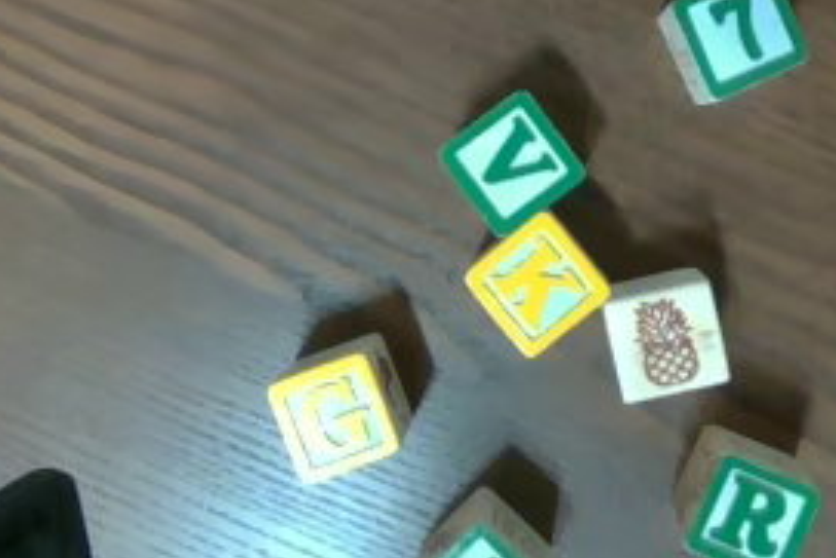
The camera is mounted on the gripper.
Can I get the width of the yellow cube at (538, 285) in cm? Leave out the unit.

3.0

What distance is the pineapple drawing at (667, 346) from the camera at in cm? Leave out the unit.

27.5

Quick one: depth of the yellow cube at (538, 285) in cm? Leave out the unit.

27.6

